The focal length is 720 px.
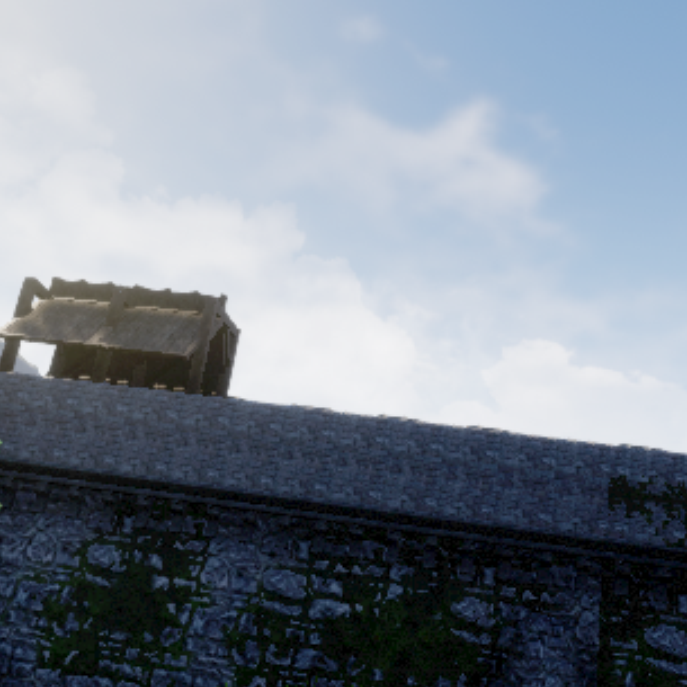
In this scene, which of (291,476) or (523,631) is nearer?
(523,631)

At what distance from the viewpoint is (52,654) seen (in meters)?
19.3

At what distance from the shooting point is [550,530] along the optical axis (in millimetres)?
18471

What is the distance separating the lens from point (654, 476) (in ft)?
61.1

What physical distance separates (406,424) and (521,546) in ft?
14.5

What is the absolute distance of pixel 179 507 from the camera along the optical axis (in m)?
19.8

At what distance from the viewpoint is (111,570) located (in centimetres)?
1983

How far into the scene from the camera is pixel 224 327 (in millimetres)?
24128

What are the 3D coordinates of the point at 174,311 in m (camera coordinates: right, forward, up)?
(-5.48, 23.83, 0.95)

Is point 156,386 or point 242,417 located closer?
point 242,417

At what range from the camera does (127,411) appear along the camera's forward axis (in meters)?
20.8

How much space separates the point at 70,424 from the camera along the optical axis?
20810 mm

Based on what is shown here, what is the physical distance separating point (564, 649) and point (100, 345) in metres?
15.2

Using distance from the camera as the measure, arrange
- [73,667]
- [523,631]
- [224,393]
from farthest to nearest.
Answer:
[224,393]
[73,667]
[523,631]

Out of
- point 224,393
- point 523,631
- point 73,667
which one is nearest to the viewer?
point 523,631

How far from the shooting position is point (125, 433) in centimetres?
2055

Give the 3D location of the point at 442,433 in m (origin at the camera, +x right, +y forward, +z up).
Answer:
(2.74, 19.60, -2.53)

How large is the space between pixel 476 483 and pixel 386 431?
2808mm

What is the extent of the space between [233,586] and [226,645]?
4.85ft

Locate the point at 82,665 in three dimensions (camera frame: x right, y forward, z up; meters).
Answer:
(-6.89, 19.10, -8.59)

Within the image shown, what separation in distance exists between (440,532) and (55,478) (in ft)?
35.5

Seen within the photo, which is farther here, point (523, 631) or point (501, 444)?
point (501, 444)

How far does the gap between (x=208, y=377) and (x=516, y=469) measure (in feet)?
36.8
